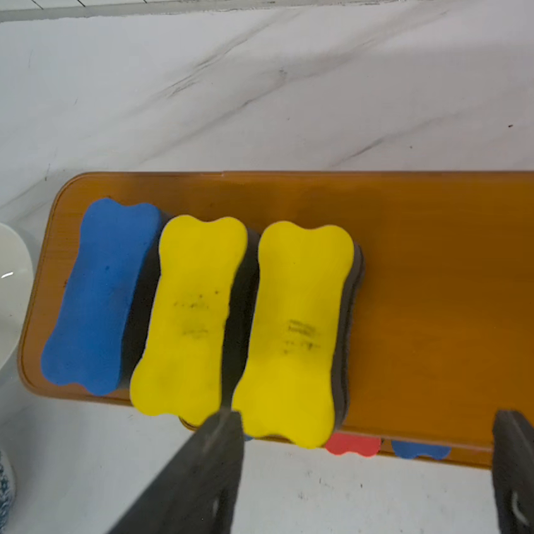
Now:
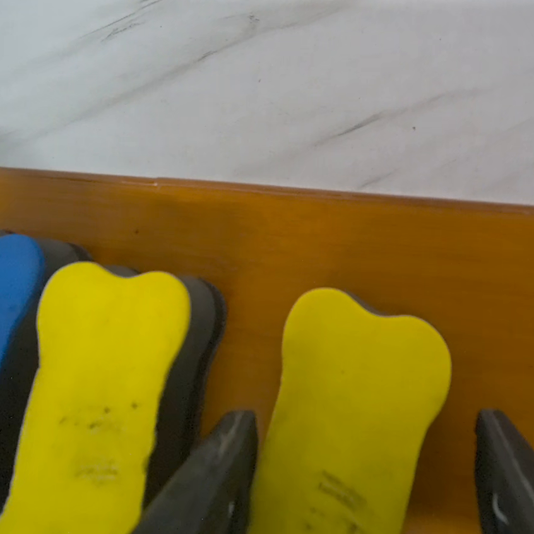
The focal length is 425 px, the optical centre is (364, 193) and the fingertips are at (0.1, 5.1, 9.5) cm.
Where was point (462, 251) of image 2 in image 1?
[417, 199]
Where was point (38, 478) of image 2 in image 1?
[162, 337]
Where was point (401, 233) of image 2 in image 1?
[378, 191]
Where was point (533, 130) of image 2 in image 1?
[507, 142]
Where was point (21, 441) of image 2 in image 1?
[152, 317]
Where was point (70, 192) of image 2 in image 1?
[168, 184]
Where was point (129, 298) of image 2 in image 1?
[212, 232]
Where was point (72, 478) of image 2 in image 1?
[181, 335]
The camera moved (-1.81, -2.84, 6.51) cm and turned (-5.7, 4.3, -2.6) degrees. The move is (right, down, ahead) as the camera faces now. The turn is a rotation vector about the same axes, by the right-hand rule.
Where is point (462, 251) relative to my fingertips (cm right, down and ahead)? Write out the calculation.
In image 1: (417, 199)
Lens distortion: small
Corrected for the turn = (417, 199) rotated by (5.7, -4.3, 2.6) degrees = (386, 158)
Disparity in y = 158 - 251 = -93 px
Pixels from centre = 158 - 193 = -35 px
Depth = (focal length * move down - pixels from centre * move ahead) / disparity = (425 * (-2.84) - (-35) * 6.51) / (-93) = (-1207 - (-227.85)) / (-93) = -979.15 / (-93) = 10.5 cm
Right of the camera = (x - centre x) * depth / focal length = (462 - 364) * 10.5 / 425 = 2.4 cm
Down from the camera = (y - centre y) * depth / focal length = (251 - 193) * 10.5 / 425 = 1.4 cm
Offset = (right, down, depth) - fingertips = (2.4, 1.4, 10.5) - (0.1, 5.1, 9.5) = (2.3, -3.7, 1.0) cm
Would the fingertips close on that exact spot? no
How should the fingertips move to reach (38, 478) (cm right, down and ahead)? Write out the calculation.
In image 1: (162, 337)
Lens distortion: small
Corrected for the turn = (162, 337) rotated by (5.7, -4.3, 2.6) degrees = (122, 286)
Disparity in y = 286 - 478 = -192 px
Pixels from centre = 286 - 193 = 93 px
Depth = (focal length * move down - pixels from centre * move ahead) / disparity = (425 * (-2.84) - 93 * 6.51) / (-192) = (-1207 - 605.43) / (-192) = -1812.43 / (-192) = 9.4 cm
Right of the camera ≈ -7.2 cm
Down from the camera ≈ 5.9 cm
Offset = (right, down, depth) - fingertips = (-7.2, 5.9, 9.4) - (0.1, 5.1, 9.5) = (-7.3, 0.8, -0.1) cm
Would the fingertips close on that exact spot? no
